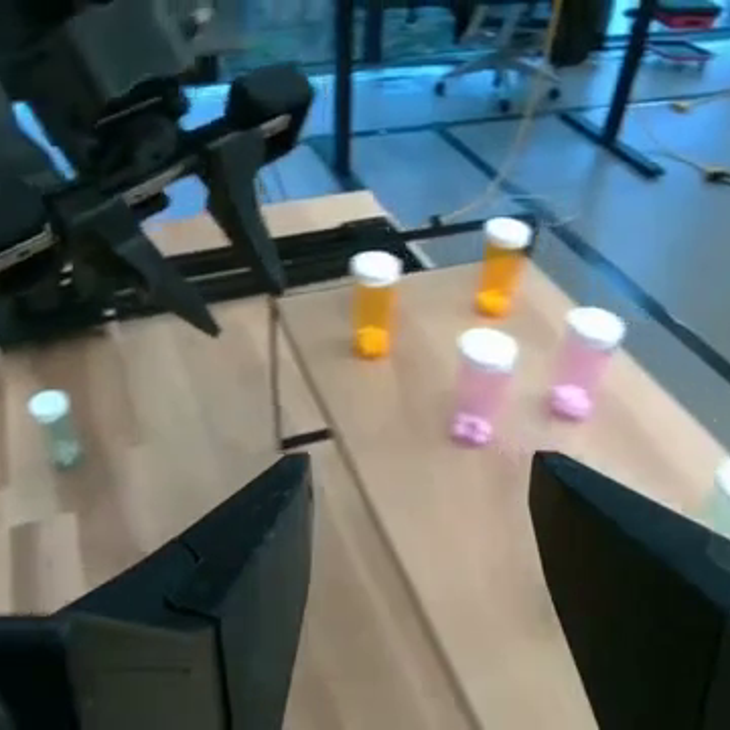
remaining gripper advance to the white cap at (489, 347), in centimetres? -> That'd be 20.6 cm.
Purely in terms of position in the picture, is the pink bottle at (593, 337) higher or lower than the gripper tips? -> In the picture, the pink bottle at (593, 337) appears higher than the gripper tips.
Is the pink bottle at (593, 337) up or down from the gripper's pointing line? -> Go down.
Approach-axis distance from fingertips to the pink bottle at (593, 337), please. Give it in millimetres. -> I'd say 223 mm.
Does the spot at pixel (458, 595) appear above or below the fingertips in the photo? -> In the photo, the spot at pixel (458, 595) is below the fingertips.
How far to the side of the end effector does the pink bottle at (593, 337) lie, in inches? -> 4.0 in right.
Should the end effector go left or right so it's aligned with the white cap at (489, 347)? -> The answer is right.
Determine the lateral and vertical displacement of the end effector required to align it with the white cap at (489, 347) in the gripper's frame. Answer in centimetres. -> The gripper should go 4.7 cm right and 4.9 cm down.
